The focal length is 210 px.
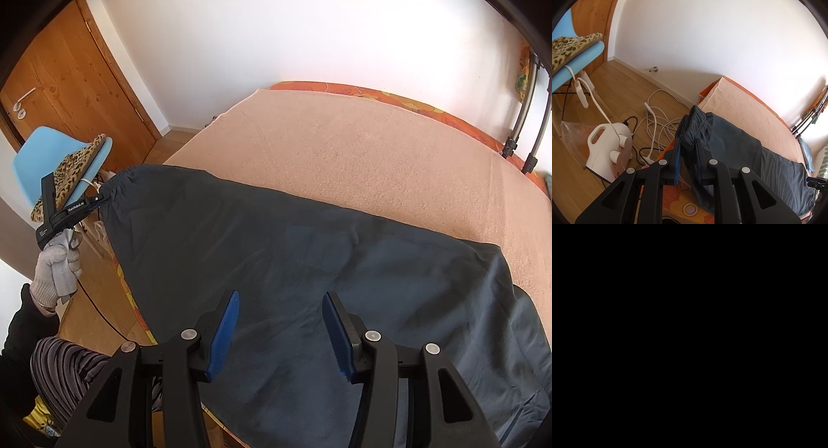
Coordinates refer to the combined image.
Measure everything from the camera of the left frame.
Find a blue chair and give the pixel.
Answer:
(45,154)

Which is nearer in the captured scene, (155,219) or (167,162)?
(155,219)

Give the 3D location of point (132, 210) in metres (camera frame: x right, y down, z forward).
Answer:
(-0.260, -0.051, 0.311)

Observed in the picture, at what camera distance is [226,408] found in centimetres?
14.7

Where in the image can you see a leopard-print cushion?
(74, 172)

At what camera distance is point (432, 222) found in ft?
0.660

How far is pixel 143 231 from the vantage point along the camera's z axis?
0.927ft

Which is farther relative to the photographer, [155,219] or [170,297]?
[155,219]

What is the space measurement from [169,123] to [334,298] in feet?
5.689

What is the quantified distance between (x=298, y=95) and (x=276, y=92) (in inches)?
3.19

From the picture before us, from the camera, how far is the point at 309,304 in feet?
0.588

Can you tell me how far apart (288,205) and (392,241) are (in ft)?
0.392

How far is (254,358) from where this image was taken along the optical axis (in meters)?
0.169

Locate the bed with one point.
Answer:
(345, 151)

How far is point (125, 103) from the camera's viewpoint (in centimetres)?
93.4

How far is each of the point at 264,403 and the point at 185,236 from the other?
0.698 ft

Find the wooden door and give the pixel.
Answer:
(69,86)

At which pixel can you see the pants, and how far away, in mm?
(310, 275), 191 mm

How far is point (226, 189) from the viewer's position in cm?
27.1

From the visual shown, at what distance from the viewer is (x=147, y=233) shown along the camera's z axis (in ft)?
0.916

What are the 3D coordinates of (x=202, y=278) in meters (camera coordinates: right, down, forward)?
(-0.084, 0.043, 0.220)

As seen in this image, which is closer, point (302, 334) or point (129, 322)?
point (302, 334)
